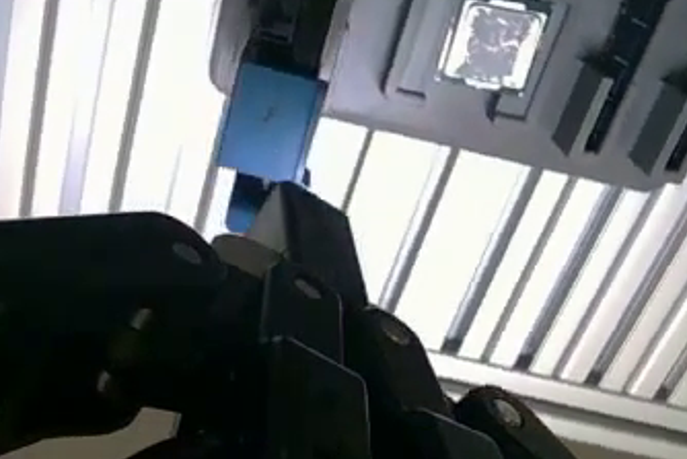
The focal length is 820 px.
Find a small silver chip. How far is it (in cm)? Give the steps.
Position in the image: (492, 40)
Edge pixels: (450, 28), (536, 57)
Apparent size = √((536 − 450)² + (57 − 28)²) = 91 px
Physical size ≈ 3.6 cm
Depth = focal length × physical size / apparent size = 820 × 3.6 / 91 = 32.4 cm
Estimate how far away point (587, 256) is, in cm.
38.0
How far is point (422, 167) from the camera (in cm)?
36.0
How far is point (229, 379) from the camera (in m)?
0.11
